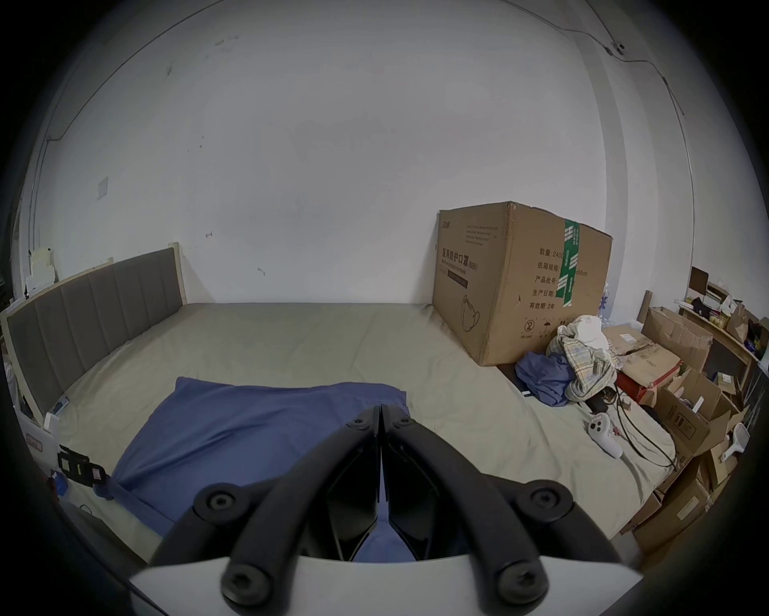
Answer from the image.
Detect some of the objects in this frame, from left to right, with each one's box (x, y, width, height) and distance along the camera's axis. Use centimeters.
1. large cardboard box: [433, 202, 179, 163], 56.7 cm
2. blue cloth: [515, 352, 61, 55], 50.4 cm

